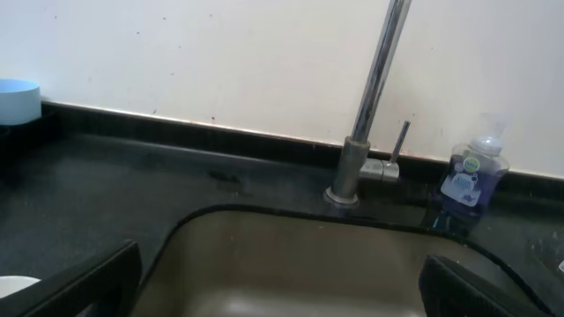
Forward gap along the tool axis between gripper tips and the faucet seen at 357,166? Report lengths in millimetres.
Roughly 285 mm.
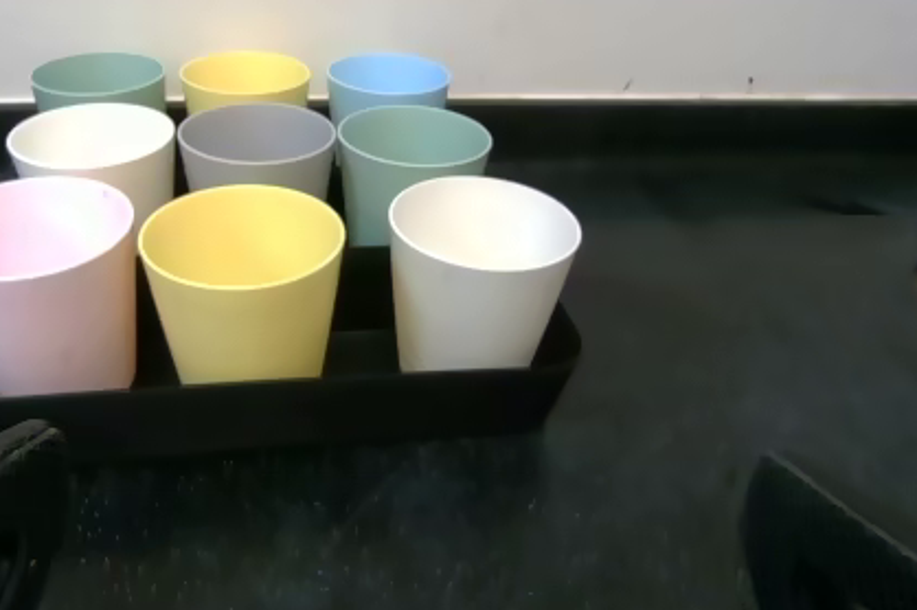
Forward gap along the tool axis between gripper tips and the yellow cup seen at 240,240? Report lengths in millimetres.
Roughly 200 mm.
